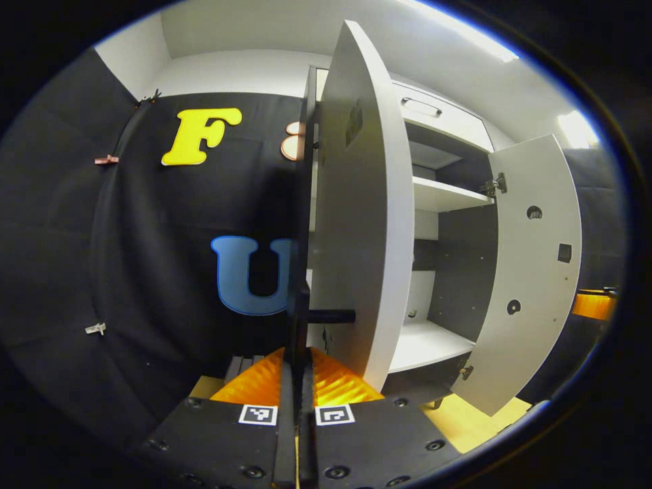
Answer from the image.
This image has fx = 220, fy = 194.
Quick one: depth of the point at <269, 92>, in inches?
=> Around 6.0 inches
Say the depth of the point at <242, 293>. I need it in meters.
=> Around 0.148 meters
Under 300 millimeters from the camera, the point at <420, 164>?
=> Yes
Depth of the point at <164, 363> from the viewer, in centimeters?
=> Around 12.9 centimeters
